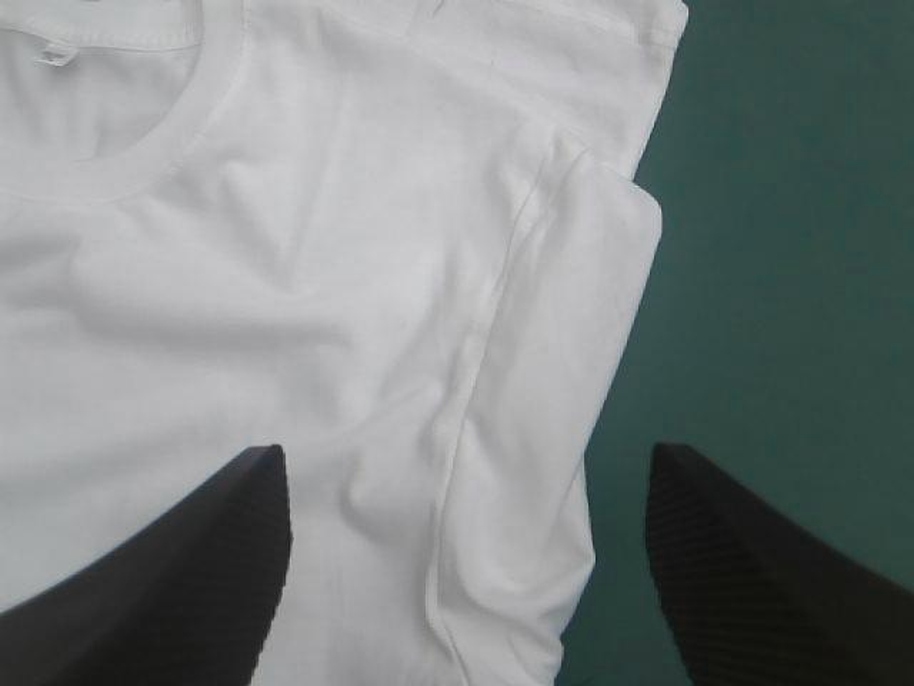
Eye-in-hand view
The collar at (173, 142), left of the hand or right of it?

Left.

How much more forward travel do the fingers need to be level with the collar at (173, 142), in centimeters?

23.1 cm.

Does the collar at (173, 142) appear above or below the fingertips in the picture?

Above.

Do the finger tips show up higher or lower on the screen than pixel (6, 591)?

Higher.

